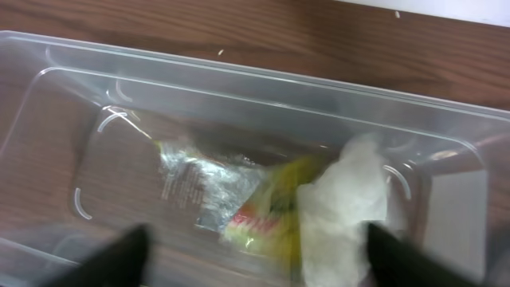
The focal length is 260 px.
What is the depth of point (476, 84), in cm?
22.3
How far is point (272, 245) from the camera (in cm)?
20.9
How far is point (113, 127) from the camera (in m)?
0.25
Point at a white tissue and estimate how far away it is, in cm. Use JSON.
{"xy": [343, 200], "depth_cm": 18.2}
